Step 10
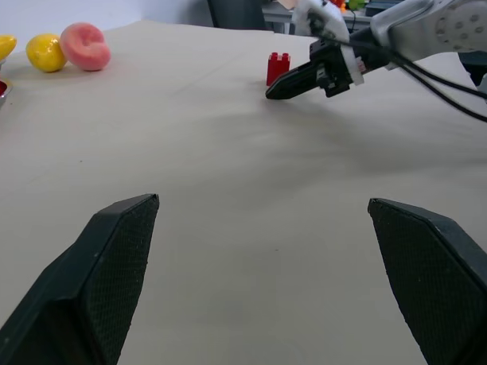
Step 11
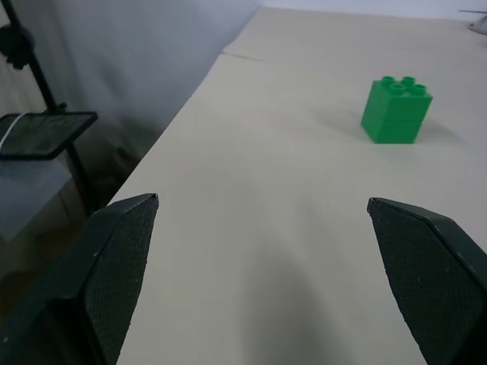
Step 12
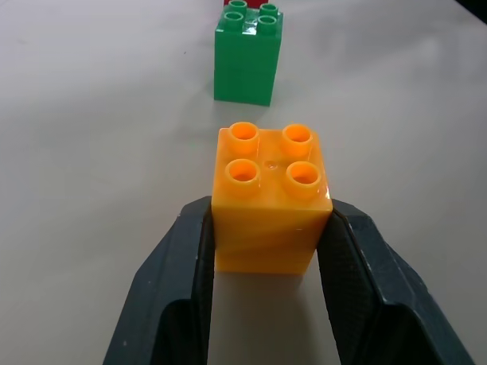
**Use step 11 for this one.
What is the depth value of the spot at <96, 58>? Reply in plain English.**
Depth: 899 millimeters.

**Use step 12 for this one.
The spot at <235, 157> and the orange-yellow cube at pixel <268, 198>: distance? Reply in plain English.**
Looks like 18 millimeters.

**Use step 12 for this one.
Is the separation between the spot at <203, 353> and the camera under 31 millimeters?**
no

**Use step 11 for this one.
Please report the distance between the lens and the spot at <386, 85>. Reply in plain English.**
The spot at <386, 85> sits about 243 millimeters away.

